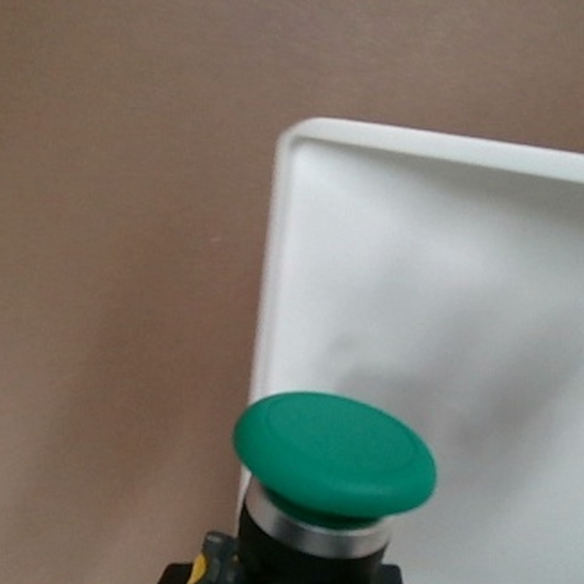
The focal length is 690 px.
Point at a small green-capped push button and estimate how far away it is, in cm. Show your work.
Position in the image: (340, 459)
Endpoints: (240, 457), (431, 457)
Apparent span = 431 − 240 = 191 px
Real span ≈ 3.6 cm
Distance from the camera = focal length × real span ÷ apparent span = 690 × 3.6 ÷ 191 = 13.0 cm
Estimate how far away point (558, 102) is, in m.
0.23
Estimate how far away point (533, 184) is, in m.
0.21
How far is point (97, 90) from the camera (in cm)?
24.8
